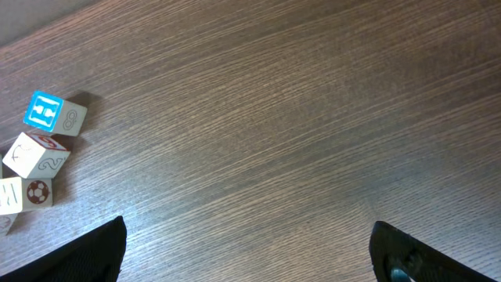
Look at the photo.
Operator: Was the camera aimed too far right to have the cube @ x=55, y=114 centred? Return JSON.
Robot: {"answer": "yes"}
Operator: Reading the picture as a north-up map, is the cube @ x=55, y=114 further north than the baseball block @ x=25, y=193? Return JSON.
Robot: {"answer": "yes"}
Operator: Sharing only one half of the picture, left or right, which half would mostly leave out the baseball block @ x=25, y=193? Return JSON.
Robot: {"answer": "right"}
